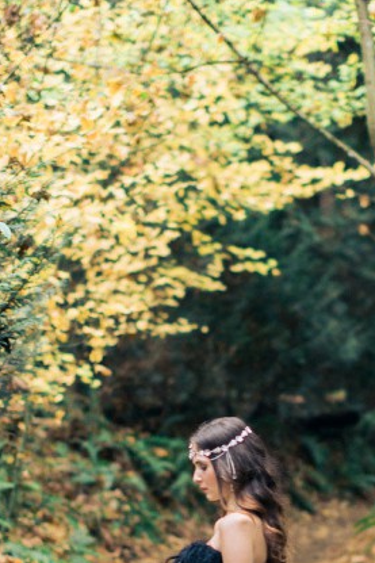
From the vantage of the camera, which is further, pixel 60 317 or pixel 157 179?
pixel 157 179

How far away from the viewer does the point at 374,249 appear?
18.5 meters

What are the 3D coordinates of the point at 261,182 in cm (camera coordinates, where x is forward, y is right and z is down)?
(1132, 68, -90)

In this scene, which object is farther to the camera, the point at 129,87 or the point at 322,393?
the point at 322,393

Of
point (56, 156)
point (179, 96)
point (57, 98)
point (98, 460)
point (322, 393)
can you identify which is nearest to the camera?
point (56, 156)

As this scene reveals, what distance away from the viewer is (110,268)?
9487 millimetres

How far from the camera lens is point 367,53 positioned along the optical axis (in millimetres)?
9062

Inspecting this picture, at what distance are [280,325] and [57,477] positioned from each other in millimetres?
5090

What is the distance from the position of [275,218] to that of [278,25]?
269 inches

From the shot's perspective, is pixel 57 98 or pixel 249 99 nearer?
pixel 57 98

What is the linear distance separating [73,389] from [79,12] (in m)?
6.12

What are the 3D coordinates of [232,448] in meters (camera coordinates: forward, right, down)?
(4.40, 0.16, 0.60)

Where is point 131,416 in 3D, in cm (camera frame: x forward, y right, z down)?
(1524, -69, 168)

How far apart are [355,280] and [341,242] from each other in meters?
0.62

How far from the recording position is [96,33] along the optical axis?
9.33 m

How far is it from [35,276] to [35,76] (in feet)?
8.43

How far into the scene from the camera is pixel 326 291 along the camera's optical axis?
57.5 ft

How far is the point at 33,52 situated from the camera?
823 centimetres

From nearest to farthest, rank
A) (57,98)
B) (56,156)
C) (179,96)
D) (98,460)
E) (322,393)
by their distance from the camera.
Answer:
(56,156), (57,98), (179,96), (98,460), (322,393)

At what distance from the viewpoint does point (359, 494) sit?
1825 centimetres

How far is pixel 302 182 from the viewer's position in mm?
11430

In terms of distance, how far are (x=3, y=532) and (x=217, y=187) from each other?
3.66m

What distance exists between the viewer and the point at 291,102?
11977 mm
